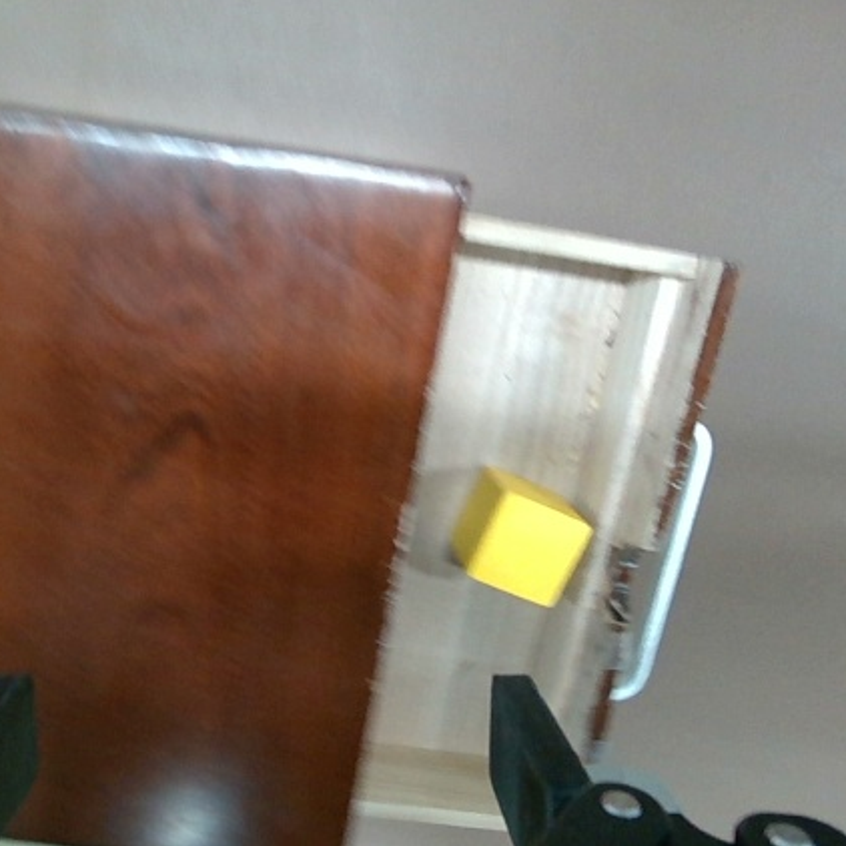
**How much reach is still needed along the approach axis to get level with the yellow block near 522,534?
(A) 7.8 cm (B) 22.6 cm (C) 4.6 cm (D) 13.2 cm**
B

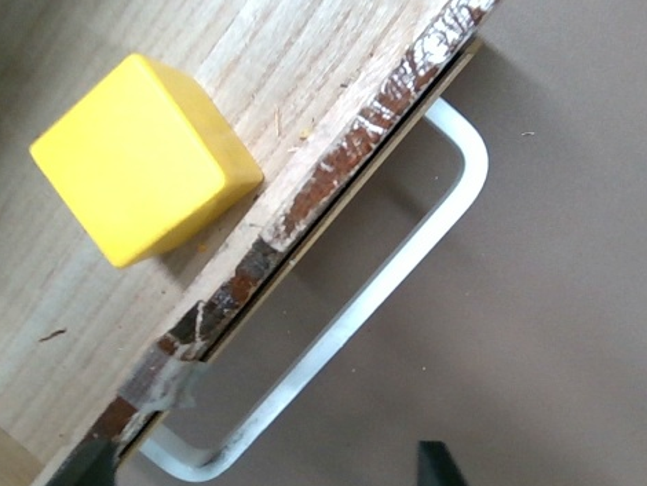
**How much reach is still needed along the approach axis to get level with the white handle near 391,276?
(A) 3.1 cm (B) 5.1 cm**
A

